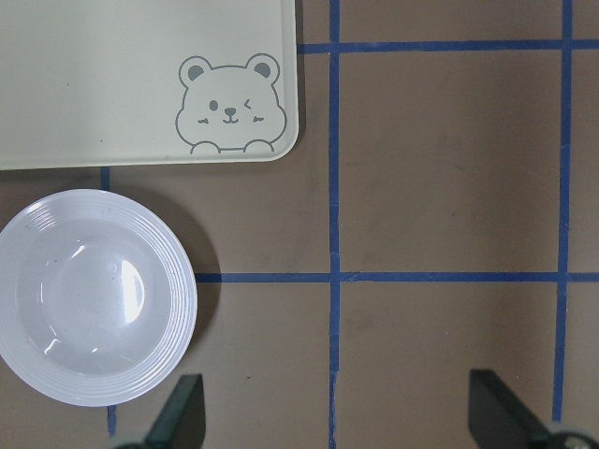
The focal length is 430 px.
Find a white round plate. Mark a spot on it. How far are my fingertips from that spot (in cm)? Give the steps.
Where the fingertips would meet: at (334, 384), depth ≈ 16.0 cm
White round plate: at (98, 294), depth ≈ 46.3 cm
Forward = object depth - fingertip depth = 46.3 - 16.0 = 30.3 cm
Right of the fingertips ≈ -23.2 cm
Down from the fingertips ≈ 1.8 cm
Distance = √(forward² + right² + down²) = √(30.3² + (-23.2)² + 1.8²) = 38.2 cm
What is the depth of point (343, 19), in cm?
44.3
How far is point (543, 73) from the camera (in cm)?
44.0
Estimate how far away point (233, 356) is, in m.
0.47
